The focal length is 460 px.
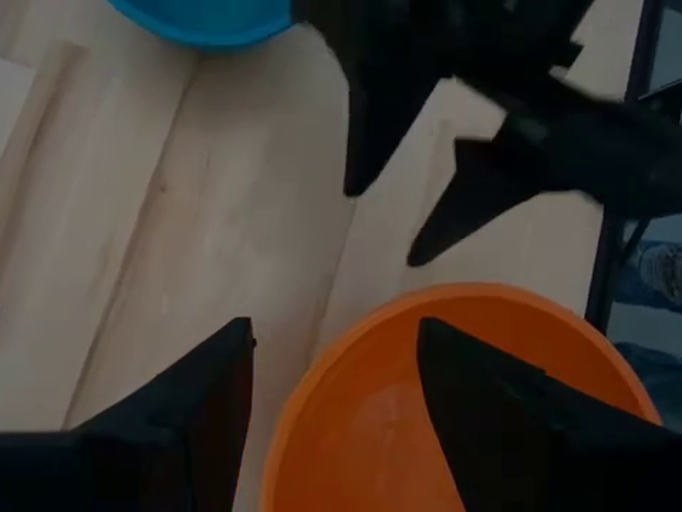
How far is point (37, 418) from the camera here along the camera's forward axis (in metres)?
0.262

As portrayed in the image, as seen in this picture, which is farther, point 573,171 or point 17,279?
point 17,279

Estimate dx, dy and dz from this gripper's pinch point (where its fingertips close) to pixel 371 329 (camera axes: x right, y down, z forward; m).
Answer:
(0.015, 0.017, 0.124)

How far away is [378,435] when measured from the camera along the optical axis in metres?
0.316

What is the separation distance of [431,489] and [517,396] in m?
0.289

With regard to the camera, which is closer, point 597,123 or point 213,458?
point 213,458

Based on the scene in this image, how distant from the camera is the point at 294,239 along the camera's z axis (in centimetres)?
31.8

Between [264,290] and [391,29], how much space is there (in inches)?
8.01

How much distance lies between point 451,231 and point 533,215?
7.86 inches

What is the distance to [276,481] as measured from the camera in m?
0.211

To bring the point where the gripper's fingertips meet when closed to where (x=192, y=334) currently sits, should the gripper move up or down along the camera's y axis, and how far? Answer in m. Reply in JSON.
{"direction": "down", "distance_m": 0.031}

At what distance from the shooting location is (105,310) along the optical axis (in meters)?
0.280

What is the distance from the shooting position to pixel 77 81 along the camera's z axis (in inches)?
11.54

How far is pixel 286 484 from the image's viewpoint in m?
0.236

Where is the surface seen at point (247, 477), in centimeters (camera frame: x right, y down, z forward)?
(-6.0, 14.3, 29.0)

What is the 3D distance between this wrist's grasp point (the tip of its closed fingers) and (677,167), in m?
0.106

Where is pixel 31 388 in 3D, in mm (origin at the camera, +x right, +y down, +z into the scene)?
(-189, 82, 263)

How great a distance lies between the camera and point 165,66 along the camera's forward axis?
31.0cm

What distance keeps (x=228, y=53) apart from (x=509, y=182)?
0.242 metres

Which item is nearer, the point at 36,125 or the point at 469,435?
the point at 469,435

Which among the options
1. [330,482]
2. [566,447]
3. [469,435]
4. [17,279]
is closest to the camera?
[566,447]

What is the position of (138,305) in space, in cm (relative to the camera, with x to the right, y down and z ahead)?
(-13.1, 3.2, 28.6)

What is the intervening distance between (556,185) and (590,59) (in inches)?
12.84

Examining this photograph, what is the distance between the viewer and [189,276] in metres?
0.297

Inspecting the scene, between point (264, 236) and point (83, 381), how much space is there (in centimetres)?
14.8

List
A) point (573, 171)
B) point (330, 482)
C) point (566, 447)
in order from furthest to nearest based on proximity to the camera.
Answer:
point (330, 482)
point (573, 171)
point (566, 447)

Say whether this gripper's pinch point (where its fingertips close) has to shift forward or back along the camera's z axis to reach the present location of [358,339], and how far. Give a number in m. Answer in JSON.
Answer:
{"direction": "forward", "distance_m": 0.121}
